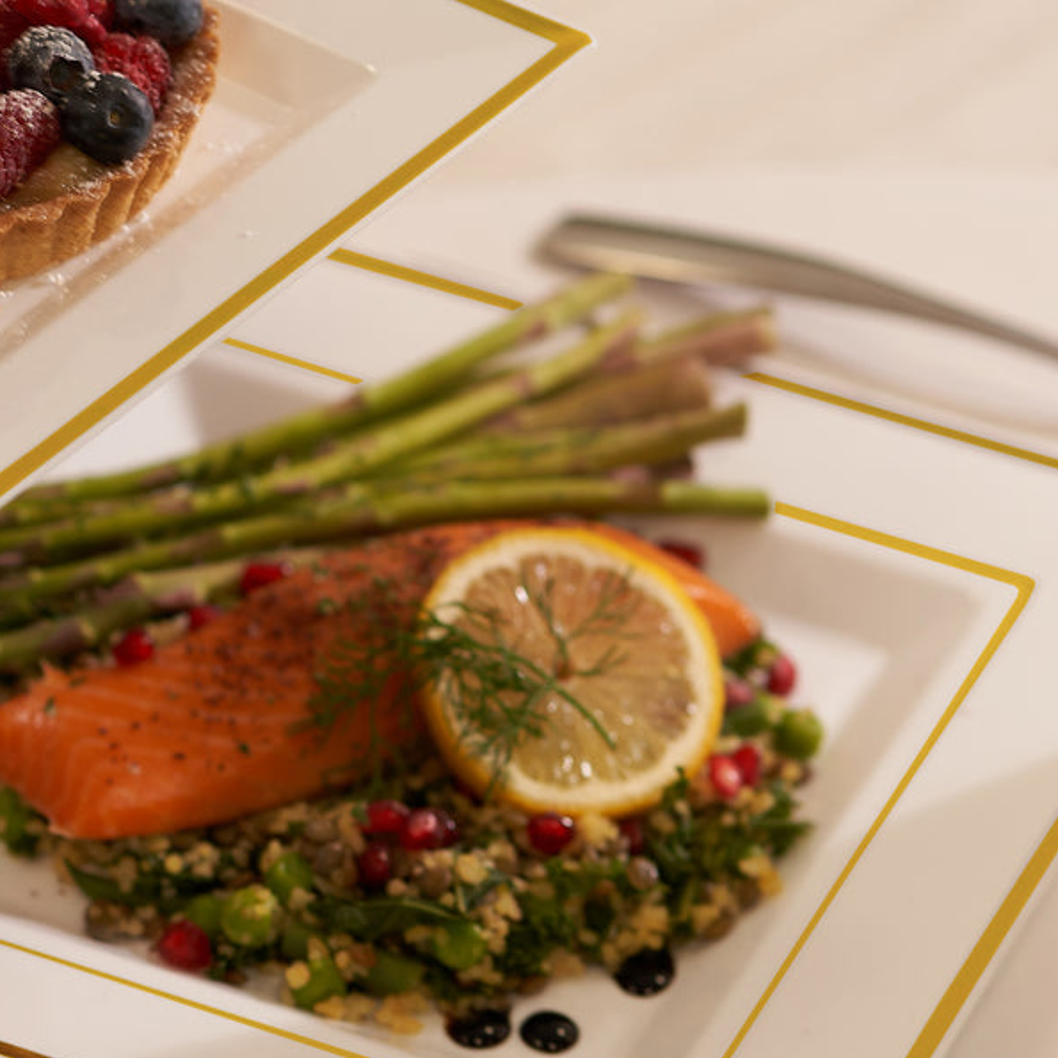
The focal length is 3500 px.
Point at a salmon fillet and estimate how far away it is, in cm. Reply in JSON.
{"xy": [253, 694], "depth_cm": 61.1}
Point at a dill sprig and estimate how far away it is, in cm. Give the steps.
Position in the image: (477, 664)
Edge pixels: (313, 673), (621, 655)
Size in the image = sqrt((621 - 313)^2 + (673 - 655)^2) = 309 px
Physical size ≈ 5.3 cm
Depth = focal length * physical size / size in the image = 3500 * 5.3 / 309 = 60.0 cm
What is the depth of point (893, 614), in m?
0.640
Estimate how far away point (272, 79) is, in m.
0.581
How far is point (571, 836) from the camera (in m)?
0.589
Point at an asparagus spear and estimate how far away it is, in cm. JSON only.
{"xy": [271, 534], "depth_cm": 64.2}
